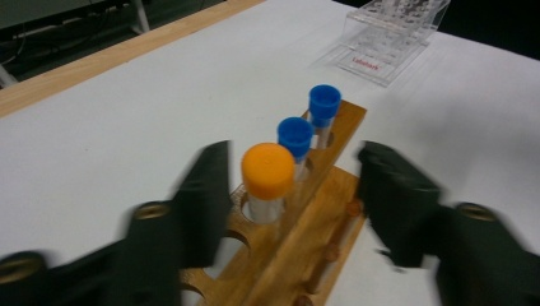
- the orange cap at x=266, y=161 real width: 1.9 centimeters
